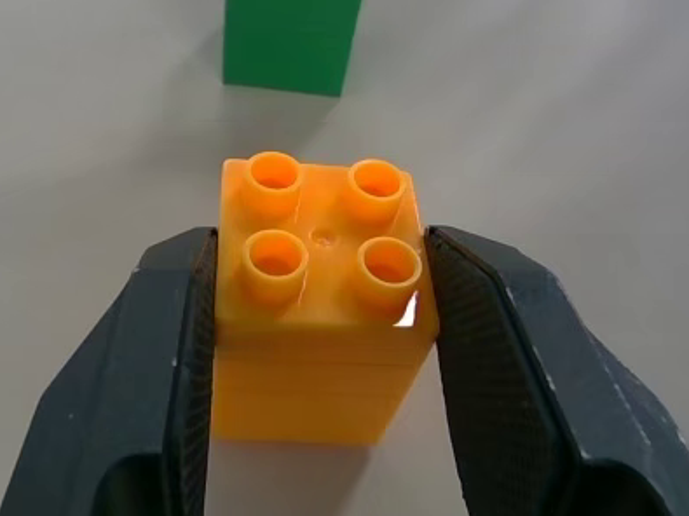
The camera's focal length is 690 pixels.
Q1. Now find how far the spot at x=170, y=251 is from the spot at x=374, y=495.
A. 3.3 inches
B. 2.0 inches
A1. B. 2.0 inches

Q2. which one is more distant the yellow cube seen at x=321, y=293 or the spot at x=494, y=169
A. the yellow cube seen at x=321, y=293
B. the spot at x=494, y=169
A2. B. the spot at x=494, y=169

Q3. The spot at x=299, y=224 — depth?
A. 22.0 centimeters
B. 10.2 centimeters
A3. B. 10.2 centimeters

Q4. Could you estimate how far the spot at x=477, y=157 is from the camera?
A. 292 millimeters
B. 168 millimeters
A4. B. 168 millimeters

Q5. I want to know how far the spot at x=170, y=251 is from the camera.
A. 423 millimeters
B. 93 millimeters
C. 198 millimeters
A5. B. 93 millimeters

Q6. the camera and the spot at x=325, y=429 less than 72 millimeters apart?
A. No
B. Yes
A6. A. No

